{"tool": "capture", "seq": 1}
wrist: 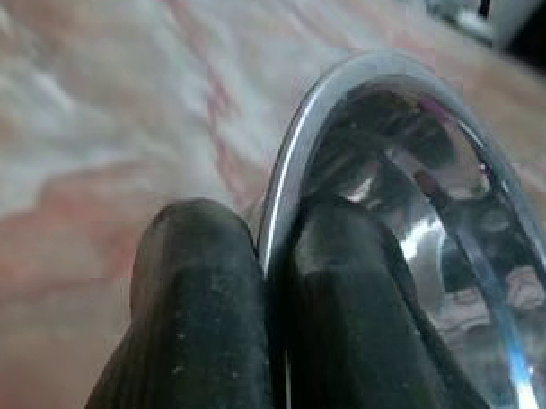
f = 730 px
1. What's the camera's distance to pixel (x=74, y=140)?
The camera is 30.4 cm from pixel (x=74, y=140).
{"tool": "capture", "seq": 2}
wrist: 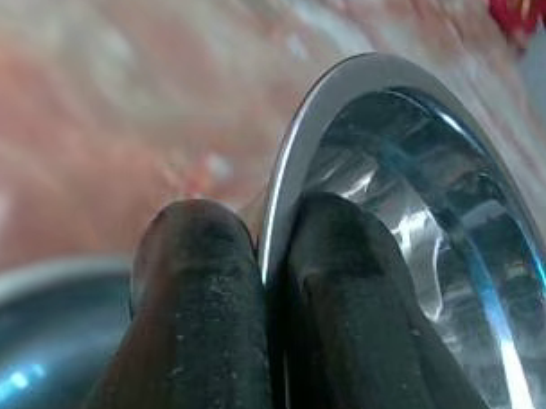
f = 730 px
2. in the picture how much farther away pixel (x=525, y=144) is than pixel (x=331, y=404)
by 59.2 cm
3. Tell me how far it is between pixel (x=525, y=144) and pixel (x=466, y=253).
About 49.7 cm, straight-line.
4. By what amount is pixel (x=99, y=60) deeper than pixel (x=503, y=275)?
7.2 cm, approximately.
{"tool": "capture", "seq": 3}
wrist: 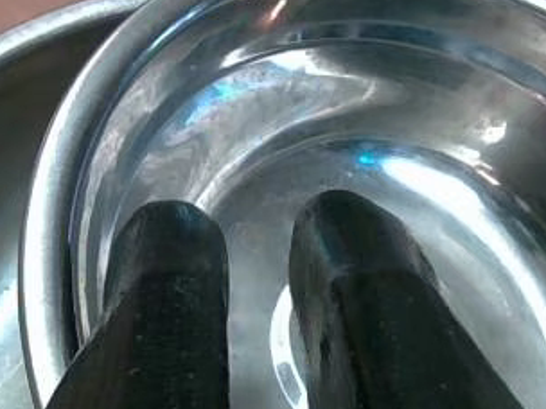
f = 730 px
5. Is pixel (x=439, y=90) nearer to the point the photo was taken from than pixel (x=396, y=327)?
no
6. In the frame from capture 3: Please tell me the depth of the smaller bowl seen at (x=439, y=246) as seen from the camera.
That's 17.3 cm.
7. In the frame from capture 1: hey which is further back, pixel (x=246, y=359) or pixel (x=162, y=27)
Looks like pixel (x=162, y=27).
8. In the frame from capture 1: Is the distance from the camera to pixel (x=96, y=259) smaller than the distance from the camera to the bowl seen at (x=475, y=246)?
no
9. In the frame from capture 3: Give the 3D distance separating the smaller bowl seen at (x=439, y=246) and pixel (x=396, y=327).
I'd say 10.7 cm.
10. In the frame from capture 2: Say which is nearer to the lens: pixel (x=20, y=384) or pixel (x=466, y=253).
I'd say pixel (x=20, y=384).
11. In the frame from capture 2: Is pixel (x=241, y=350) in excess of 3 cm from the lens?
yes
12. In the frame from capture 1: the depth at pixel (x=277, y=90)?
About 46.0 cm from the camera.
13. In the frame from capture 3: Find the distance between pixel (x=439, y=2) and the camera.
16.1 cm, roughly.
